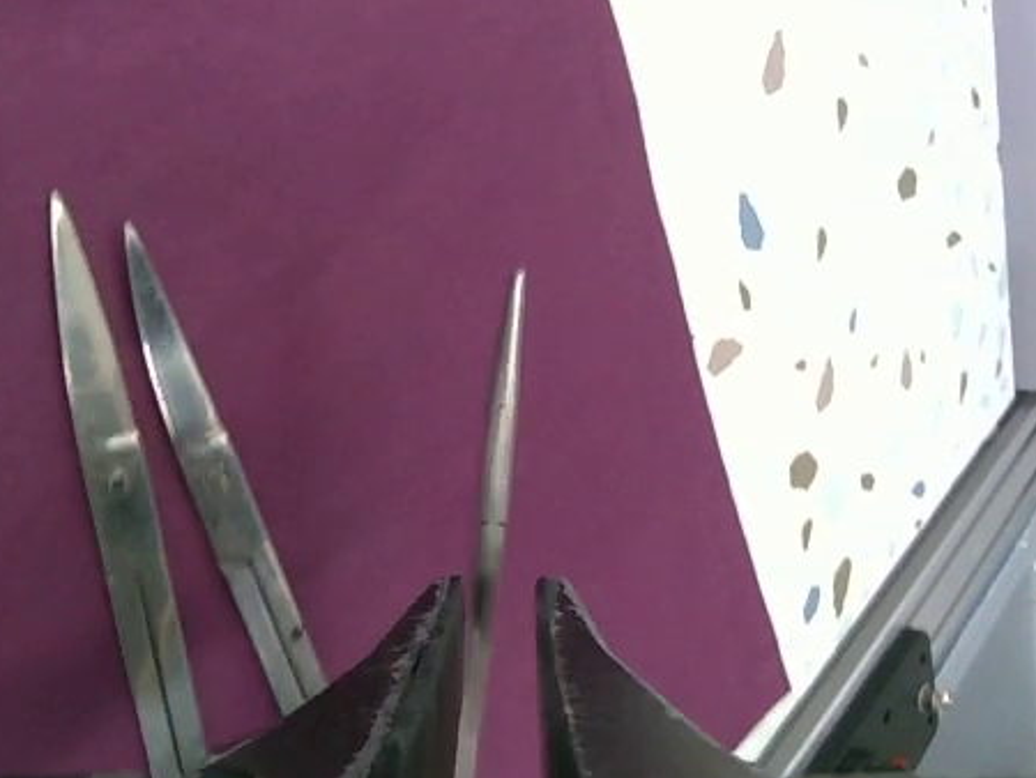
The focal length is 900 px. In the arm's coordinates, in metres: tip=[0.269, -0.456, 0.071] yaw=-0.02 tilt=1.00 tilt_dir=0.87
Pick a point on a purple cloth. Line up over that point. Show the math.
Purple cloth: at (348, 97)
Where the gripper would land: (321, 535)
Error right in the image ≈ 0.007 m
Error up in the image ≈ 0.089 m
Image right, in the arm's axes = (cos(yaw), sin(yaw)) = (cos(-0.02), sin(-0.02)) = (1.000, -0.020)
Image up, in the arm's axes = (-sin(yaw), cos(yaw)) = (0.020, 1.000)
Move = error right × image right + error up × image up = 0.007 × (1.000, -0.020) + 0.089 × (0.020, 1.000) = (0.009, 0.089) m
New position = tip + move = (0.269, -0.456) + (0.009, 0.089) = (0.278, -0.367) m
Length of the move = √(0.009² + 0.089²) = 0.089 m
Lined up to begin with (within 0.02 m)? 0.089 ≥ 0.02, so no
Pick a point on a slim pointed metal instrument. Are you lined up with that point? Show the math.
Slim pointed metal instrument: at (113, 470)
Where the gripper would land: (321, 535)
Error right in the image ≈ -0.041 m
Error up in the image ≈ 0.018 m
Image right, in the arm's axes = (cos(yaw), sin(yaw)) = (cos(-0.02), sin(-0.02)) = (1.000, -0.020)
Image up, in the arm's axes = (-sin(yaw), cos(yaw)) = (0.020, 1.000)
Move = error right × image right + error up × image up = -0.041 × (1.000, -0.020) + 0.018 × (0.020, 1.000) = (-0.041, 0.019) m
New position = tip + move = (0.269, -0.456) + (-0.041, 0.019) = (0.228, -0.437) m
Length of the move = √((-0.041)² + 0.019²) = 0.045 m
Lined up (within 0.02 m)? 0.045 ≥ 0.02, so no
